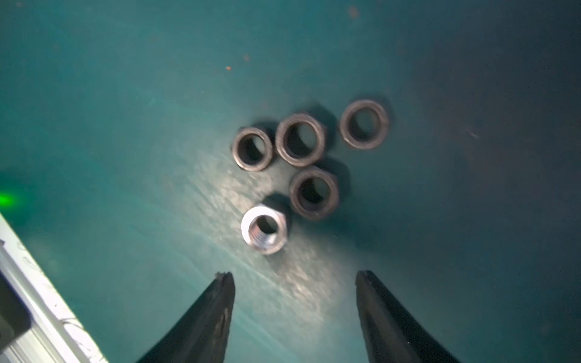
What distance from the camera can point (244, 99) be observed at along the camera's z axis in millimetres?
107

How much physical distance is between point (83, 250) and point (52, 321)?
0.060 meters

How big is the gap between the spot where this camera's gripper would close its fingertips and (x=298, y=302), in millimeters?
29

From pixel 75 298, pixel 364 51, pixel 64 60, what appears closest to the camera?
pixel 364 51

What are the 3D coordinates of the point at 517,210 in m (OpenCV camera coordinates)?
(0.109, 0.015, 0.097)

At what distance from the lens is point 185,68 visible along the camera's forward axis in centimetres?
10.9

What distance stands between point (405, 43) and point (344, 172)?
0.062m

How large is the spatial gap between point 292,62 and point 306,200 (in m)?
0.065

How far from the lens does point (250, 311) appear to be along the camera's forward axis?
0.123 meters

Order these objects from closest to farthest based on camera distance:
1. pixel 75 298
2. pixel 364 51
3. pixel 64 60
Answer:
pixel 364 51 < pixel 64 60 < pixel 75 298

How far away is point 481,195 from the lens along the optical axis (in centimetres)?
9.8

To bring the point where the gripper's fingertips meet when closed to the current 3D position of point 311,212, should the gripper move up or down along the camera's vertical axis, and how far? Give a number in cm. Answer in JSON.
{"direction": "up", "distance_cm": 3.5}

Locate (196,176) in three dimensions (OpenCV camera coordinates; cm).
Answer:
(-5.3, 0.0, 11.6)

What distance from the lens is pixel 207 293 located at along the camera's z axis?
77 mm

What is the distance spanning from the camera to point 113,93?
0.381 ft

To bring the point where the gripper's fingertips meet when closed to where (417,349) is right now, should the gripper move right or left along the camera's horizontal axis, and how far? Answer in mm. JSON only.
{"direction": "right", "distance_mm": 31}

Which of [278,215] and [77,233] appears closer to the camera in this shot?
[278,215]

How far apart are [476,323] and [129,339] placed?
0.691 feet

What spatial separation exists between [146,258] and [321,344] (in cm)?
11.8

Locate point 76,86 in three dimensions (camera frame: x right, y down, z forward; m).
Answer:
(-0.124, -0.050, 0.119)

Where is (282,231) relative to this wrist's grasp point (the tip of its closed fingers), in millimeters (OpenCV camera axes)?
(-8, -26, 8)

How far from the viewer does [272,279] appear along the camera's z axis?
11.8cm

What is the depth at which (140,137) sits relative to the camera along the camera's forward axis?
0.118 meters

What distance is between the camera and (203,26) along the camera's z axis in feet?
0.344

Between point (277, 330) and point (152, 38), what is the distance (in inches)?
6.66
